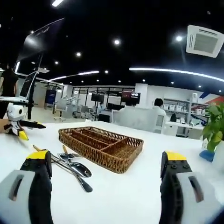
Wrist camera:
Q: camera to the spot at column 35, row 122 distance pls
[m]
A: 0.4m.
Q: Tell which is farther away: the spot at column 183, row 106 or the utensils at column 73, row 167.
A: The spot at column 183, row 106.
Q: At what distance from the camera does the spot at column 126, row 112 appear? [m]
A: 1.3m.
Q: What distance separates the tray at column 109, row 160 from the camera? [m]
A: 0.3m.
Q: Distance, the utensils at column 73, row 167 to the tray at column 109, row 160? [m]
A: 0.1m.
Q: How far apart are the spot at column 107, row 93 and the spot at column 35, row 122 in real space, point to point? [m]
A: 5.6m.
